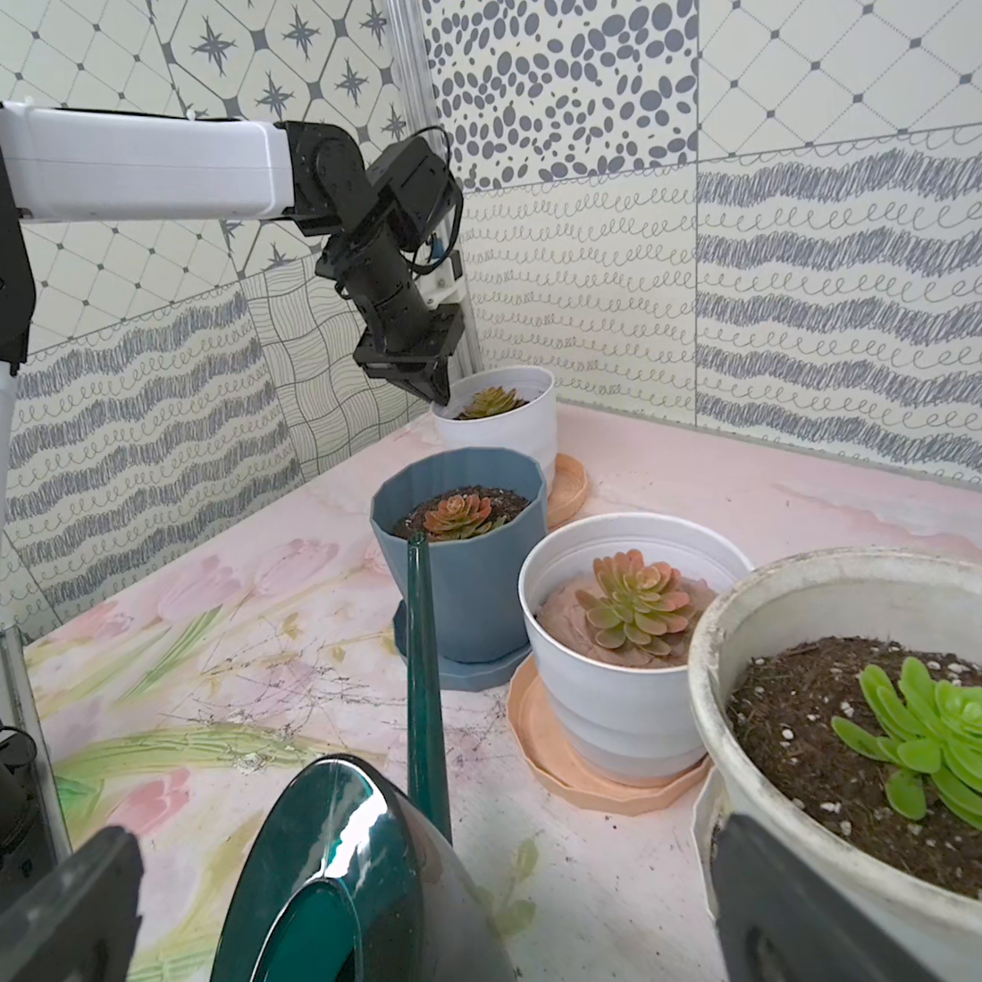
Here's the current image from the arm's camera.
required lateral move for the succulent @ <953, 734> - Right
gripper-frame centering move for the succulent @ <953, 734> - Right 19.8 cm, then down 8.2 cm
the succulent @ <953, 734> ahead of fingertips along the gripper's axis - 10.3 cm
